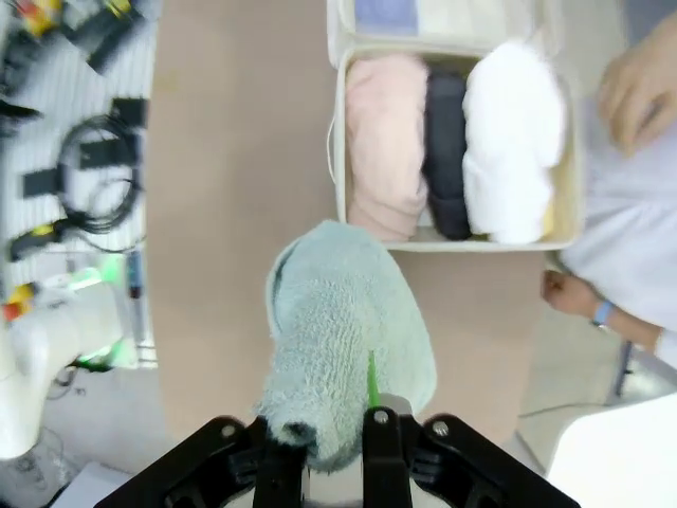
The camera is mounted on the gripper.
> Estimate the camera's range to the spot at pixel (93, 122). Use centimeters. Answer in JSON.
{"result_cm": 61.5}
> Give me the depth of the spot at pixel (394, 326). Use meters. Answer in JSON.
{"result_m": 0.156}
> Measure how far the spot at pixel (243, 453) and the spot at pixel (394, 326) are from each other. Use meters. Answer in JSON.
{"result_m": 0.083}
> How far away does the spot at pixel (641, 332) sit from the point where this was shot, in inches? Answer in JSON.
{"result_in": 16.6}
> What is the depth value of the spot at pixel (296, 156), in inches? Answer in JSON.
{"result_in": 20.0}
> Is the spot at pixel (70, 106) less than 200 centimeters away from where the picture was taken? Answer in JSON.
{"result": true}
